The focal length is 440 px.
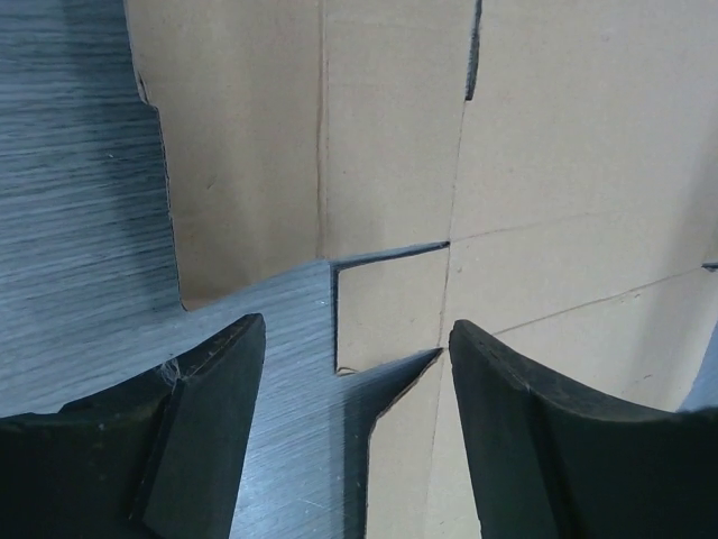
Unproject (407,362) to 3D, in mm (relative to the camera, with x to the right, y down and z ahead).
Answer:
(24, 45, 219)

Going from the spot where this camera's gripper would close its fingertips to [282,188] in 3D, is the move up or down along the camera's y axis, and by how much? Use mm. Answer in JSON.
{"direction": "up", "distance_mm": 46}

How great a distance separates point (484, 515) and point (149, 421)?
0.083 metres

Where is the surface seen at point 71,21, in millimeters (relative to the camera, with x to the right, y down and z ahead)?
(-74, -64, 112)

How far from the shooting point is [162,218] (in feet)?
0.458

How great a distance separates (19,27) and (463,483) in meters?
0.309

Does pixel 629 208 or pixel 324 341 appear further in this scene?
pixel 629 208

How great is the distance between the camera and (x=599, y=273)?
10.70 inches

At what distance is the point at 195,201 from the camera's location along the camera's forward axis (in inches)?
5.60

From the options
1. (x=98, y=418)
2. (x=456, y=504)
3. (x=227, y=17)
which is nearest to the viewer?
(x=98, y=418)

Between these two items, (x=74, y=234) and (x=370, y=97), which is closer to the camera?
(x=74, y=234)

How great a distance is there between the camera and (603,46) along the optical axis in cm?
20.3

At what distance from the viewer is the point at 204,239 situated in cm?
14.8

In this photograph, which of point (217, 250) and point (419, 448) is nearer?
point (217, 250)

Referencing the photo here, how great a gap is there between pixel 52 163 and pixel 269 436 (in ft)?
0.441

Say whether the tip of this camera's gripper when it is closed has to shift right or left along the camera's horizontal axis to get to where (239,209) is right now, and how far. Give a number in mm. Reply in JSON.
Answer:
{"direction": "left", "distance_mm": 39}

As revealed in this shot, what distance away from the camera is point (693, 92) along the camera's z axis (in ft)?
0.818

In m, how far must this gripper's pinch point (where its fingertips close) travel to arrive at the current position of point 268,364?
0.051

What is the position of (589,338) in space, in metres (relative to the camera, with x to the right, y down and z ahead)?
(0.155, 0.045, 0.294)

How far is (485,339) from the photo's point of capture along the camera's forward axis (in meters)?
0.118

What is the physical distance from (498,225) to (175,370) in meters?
0.166

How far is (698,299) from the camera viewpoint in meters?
0.356

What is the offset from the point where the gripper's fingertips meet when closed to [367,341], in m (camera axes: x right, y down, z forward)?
(0.006, 0.015, 0.051)

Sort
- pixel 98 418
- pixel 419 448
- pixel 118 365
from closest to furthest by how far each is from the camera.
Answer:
pixel 98 418 → pixel 118 365 → pixel 419 448

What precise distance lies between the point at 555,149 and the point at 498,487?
0.171 metres

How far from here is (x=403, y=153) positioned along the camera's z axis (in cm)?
17.3

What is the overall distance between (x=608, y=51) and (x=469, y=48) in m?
0.085
